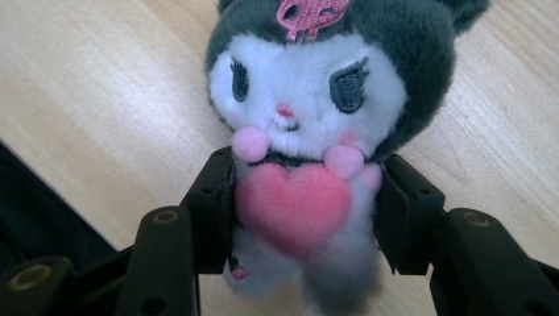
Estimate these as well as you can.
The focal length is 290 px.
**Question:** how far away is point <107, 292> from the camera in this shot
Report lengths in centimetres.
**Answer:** Point <107, 292> sits about 5.9 cm away.

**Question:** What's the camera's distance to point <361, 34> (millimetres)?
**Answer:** It's 62 mm away.

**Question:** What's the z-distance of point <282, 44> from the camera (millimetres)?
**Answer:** I'd estimate 66 mm.

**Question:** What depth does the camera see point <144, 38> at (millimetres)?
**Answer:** I'd estimate 127 mm.

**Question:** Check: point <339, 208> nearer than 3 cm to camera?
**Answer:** No

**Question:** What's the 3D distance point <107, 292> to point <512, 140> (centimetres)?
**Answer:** Roughly 15.7 cm.

